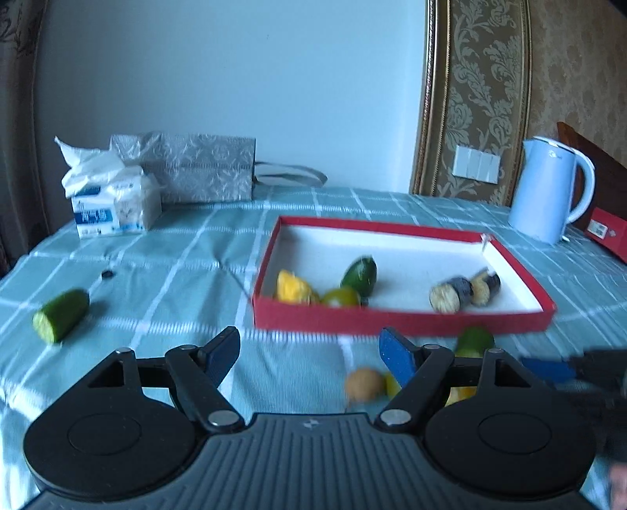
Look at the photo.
The depth of point (511, 48) exceeds that of point (467, 251) by 16.4 centimeters.
The depth of point (153, 101) exceeds that of point (213, 184) by 15.9 centimeters.
The depth of point (326, 100) exceeds that of point (100, 188) by 34.8 centimeters.
Point (150, 379) has a depth from the camera of 8.2 centimeters.
The direct distance between point (467, 251) and point (511, 48) works out to 77.3 centimeters.
The vector from point (153, 101) to point (213, 184) has a length of 44.5 centimeters.
